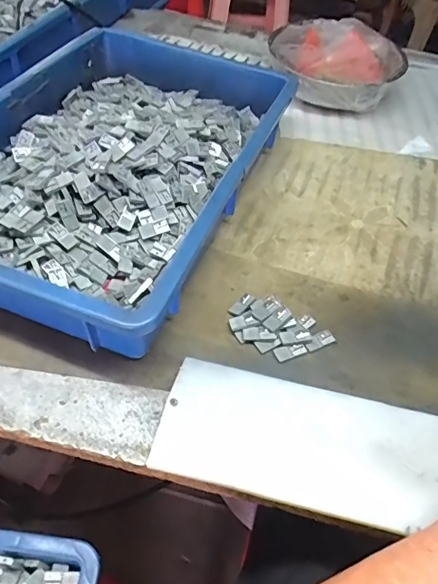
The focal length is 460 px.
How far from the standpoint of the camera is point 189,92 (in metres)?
0.642

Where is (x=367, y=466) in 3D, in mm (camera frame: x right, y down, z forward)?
(111, 130, 341)

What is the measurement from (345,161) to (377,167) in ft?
0.136

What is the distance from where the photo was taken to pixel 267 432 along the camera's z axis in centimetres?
35.8

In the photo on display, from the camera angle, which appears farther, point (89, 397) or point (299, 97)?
point (299, 97)

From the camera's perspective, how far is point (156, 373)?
38.7cm

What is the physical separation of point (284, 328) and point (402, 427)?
0.413ft

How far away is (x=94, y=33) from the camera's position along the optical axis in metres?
0.626

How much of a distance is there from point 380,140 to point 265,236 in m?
0.278

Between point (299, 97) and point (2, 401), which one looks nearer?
point (2, 401)

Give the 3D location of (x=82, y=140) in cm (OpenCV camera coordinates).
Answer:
(-13.9, -15.3, 46.4)

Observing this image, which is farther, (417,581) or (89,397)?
(89,397)

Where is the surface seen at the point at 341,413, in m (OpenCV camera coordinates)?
(0.097, 0.096, 0.362)

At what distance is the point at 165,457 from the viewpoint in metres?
0.342

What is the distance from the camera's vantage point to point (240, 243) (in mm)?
494

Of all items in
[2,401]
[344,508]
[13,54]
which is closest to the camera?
[344,508]

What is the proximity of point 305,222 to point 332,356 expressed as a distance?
0.177 metres

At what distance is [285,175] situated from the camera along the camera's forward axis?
578 mm

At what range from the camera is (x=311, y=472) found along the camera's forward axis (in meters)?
0.340

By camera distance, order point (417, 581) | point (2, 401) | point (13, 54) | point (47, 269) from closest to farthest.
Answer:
point (417, 581)
point (2, 401)
point (47, 269)
point (13, 54)

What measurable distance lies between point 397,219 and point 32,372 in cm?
42.3

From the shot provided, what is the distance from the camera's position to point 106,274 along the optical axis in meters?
0.433

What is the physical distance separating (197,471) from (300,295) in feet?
0.651
